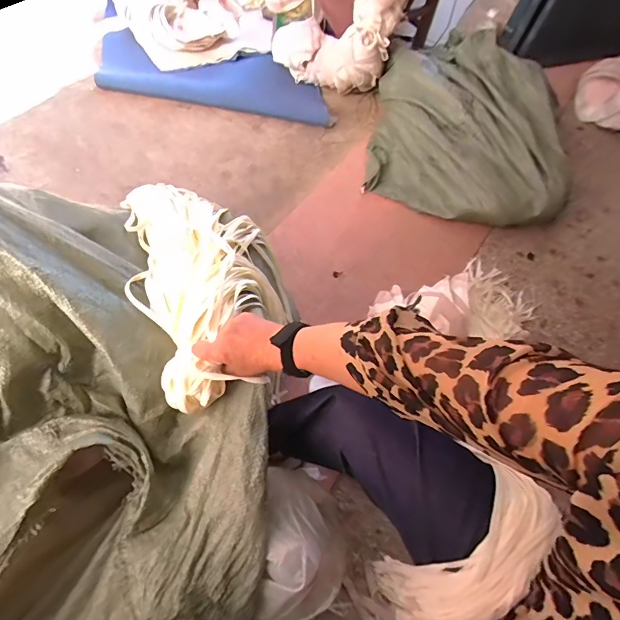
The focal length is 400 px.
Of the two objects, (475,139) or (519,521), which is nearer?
(519,521)

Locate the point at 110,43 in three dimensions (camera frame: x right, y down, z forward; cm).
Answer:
(-74.4, -99.5, 150.9)

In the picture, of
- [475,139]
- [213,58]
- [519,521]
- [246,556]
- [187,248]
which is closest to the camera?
[519,521]

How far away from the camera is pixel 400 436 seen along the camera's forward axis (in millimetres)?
450

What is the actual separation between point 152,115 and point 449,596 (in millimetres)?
1515

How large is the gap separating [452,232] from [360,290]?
0.345m

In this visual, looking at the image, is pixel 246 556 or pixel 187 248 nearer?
pixel 246 556

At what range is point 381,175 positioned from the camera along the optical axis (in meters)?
1.254

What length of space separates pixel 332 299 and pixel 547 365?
824 mm

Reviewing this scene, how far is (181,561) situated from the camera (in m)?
0.478

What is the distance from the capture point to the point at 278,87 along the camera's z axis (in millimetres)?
1519

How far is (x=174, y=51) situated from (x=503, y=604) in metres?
1.771

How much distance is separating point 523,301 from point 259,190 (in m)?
0.840

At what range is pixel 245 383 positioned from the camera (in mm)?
527

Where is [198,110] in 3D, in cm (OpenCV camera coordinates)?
(-38.4, -68.6, 138.9)

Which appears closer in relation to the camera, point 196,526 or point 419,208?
point 196,526

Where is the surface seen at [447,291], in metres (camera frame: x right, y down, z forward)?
(0.311, -0.041, 0.915)

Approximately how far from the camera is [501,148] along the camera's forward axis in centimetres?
119.2

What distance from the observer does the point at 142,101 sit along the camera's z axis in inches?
55.25

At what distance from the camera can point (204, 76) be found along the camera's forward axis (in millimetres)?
1528

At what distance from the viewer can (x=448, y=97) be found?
1247mm

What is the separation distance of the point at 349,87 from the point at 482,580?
1488mm

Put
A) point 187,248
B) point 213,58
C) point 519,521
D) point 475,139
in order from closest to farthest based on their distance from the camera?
point 519,521 < point 187,248 < point 475,139 < point 213,58
